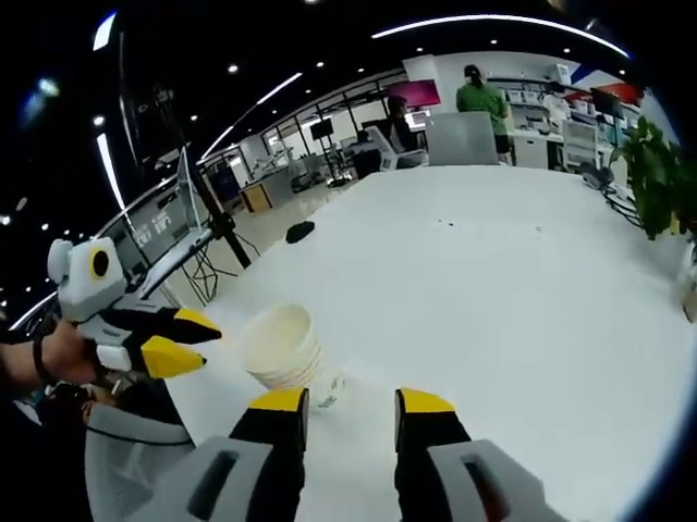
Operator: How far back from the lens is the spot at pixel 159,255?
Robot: Around 4.33 m.
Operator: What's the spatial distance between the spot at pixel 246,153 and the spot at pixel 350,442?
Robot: Around 6.92 m.
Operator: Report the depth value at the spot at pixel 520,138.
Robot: Around 1.56 m.
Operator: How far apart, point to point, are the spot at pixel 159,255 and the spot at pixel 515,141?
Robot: Around 7.22 m.
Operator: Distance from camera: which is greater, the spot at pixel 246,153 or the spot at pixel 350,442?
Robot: The spot at pixel 246,153.
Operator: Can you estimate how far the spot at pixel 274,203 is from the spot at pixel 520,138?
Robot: Around 4.45 m.
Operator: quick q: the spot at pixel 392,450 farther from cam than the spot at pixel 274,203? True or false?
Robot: False.
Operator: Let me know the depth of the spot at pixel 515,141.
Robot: Around 1.61 m.
